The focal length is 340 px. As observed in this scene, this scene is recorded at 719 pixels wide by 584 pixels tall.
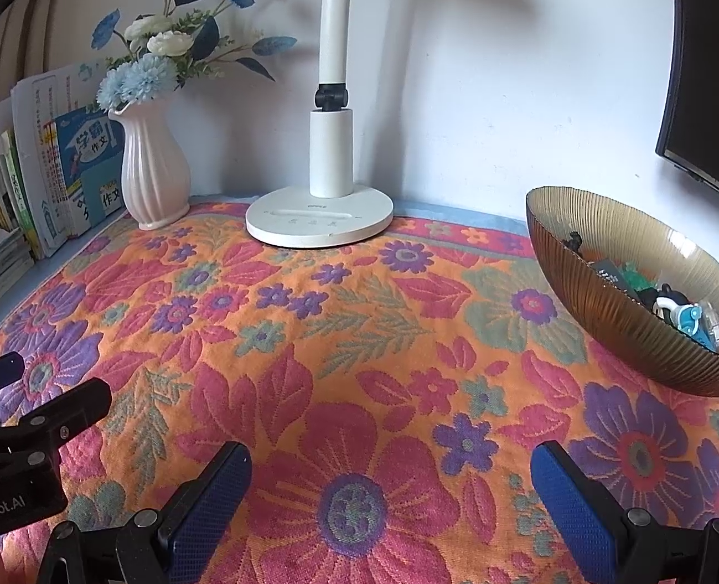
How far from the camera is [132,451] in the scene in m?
0.137

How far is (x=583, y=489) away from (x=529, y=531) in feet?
0.239

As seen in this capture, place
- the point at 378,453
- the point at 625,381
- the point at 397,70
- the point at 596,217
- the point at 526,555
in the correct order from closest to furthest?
1. the point at 526,555
2. the point at 378,453
3. the point at 625,381
4. the point at 596,217
5. the point at 397,70

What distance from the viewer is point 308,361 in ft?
0.635

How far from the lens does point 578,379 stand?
17.8 centimetres

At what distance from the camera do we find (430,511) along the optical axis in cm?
12.0

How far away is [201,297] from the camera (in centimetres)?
24.8

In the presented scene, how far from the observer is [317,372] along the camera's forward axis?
18.7cm

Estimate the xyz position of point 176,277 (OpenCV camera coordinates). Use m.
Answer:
(-0.163, -0.019, 0.274)

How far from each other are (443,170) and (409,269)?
208 mm

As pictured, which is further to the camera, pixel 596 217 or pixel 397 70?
pixel 397 70

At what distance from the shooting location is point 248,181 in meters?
0.483

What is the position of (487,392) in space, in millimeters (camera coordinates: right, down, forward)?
(71, 55, 174)

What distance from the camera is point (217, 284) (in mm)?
263

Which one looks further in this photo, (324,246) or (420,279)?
(324,246)

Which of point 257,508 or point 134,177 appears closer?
point 257,508

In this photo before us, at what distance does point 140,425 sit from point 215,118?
44.8 centimetres

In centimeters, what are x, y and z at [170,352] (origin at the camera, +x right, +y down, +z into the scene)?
(-12.5, 3.5, 19.9)

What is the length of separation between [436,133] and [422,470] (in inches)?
15.29

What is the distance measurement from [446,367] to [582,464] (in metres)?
0.096

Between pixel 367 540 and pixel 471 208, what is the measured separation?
16.46 inches

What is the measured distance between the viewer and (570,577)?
3.28 inches

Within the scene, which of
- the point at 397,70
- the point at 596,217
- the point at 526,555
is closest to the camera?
the point at 526,555
